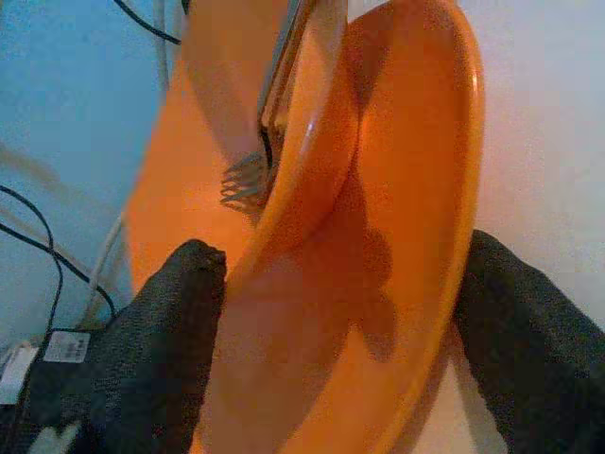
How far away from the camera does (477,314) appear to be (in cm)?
8.2

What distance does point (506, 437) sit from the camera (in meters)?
0.073

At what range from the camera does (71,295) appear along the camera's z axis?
387mm

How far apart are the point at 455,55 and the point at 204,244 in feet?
0.250

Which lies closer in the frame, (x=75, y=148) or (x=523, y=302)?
(x=523, y=302)

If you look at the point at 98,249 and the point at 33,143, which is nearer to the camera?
the point at 33,143

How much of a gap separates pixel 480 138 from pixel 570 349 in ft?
0.156

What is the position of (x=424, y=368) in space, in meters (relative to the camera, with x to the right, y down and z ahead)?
(0.027, 0.032, 0.086)

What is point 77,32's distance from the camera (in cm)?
28.0

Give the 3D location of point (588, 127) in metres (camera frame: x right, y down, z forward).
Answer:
(0.063, -0.022, 0.085)

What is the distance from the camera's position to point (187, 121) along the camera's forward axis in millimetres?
222

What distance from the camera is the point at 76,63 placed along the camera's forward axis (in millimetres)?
290

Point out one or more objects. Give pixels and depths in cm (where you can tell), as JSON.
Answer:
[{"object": "orange plate", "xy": [396, 284], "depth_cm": 9.6}, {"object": "orange bowl", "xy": [302, 170]}, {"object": "fork", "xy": [250, 170], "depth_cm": 18.5}]

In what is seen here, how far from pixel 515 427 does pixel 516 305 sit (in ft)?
0.074

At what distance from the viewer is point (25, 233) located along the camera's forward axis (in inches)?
13.46

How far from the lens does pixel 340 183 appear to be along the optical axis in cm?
12.4

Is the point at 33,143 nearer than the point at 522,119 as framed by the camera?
No

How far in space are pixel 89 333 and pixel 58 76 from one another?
23.9cm
